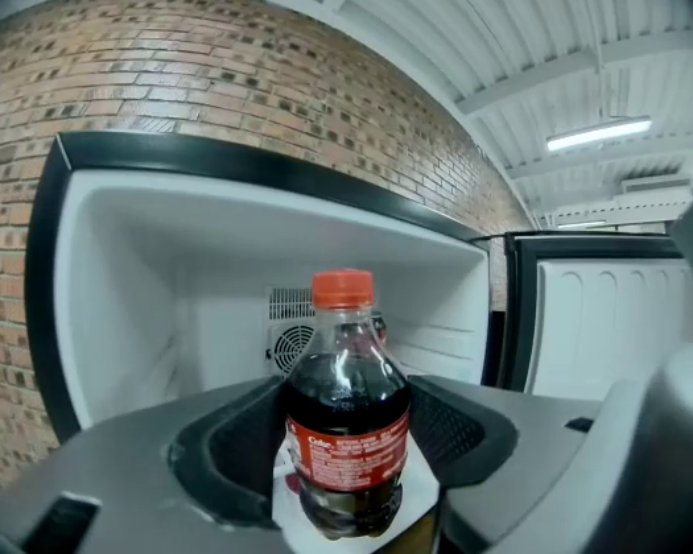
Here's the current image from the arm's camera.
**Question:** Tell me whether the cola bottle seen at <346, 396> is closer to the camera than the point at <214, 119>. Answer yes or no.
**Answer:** yes

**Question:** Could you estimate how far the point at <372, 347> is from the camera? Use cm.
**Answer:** 8.2 cm

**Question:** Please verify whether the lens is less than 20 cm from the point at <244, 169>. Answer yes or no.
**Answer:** yes

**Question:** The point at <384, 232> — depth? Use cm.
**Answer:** 14.3 cm

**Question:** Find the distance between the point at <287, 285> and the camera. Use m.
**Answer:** 0.295 m

